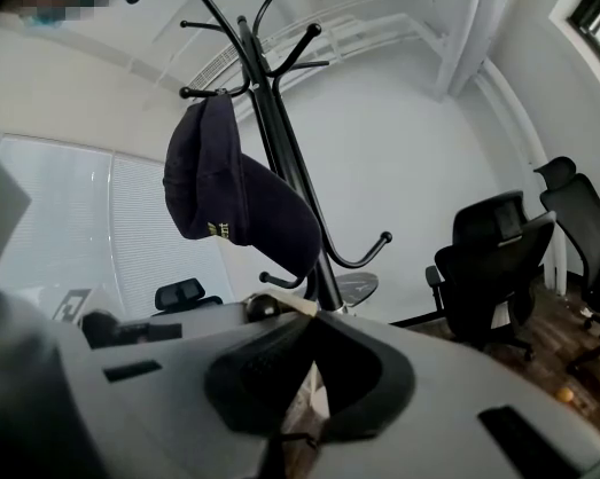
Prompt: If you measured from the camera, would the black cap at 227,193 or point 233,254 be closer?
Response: The black cap at 227,193 is nearer the lens.

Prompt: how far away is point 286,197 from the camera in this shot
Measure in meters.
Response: It's 0.160 metres away.

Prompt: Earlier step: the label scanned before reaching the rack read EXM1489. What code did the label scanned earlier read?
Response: EXM1489

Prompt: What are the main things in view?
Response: coat rack, cap, office chairs, gripper, window blinds

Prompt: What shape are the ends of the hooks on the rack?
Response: The ends of the hooks are rounded like small balls.

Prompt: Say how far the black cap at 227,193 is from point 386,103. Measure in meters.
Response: About 1.980 metres, straight-line.

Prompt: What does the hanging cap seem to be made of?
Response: The cap seems to be made of fabric.

